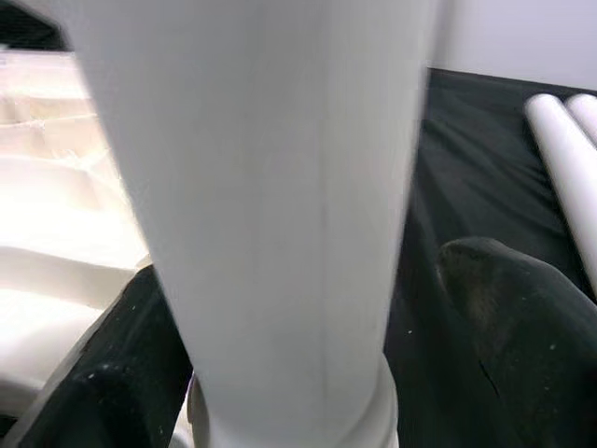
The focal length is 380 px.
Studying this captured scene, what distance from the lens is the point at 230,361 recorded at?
62mm

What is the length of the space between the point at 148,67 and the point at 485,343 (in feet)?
0.242

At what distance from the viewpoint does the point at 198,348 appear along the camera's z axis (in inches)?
2.53

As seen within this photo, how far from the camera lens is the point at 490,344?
0.071 m

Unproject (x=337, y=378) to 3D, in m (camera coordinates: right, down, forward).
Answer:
(0.006, 0.026, 0.061)

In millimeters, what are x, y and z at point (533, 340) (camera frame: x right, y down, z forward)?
(39, 20, 63)

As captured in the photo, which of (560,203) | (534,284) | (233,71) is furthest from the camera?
(560,203)

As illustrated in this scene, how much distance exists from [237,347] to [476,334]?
0.049 m

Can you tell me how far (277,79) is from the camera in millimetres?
45

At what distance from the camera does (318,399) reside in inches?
2.47

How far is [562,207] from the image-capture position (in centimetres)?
25.5

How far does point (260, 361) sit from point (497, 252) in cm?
5.2

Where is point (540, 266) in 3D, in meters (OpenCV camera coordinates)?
(0.045, 0.009, 0.070)

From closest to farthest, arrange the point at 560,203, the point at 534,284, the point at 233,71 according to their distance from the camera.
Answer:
1. the point at 233,71
2. the point at 534,284
3. the point at 560,203

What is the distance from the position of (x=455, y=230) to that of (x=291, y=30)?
0.753 feet

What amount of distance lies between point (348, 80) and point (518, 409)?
6.0 centimetres

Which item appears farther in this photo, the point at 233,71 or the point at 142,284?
the point at 142,284

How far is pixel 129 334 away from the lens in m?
0.061

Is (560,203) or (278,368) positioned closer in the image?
(278,368)

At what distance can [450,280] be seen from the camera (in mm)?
90

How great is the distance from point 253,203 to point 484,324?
0.175 ft

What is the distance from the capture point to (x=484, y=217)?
26.1 centimetres

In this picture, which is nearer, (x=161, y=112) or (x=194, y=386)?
(x=161, y=112)
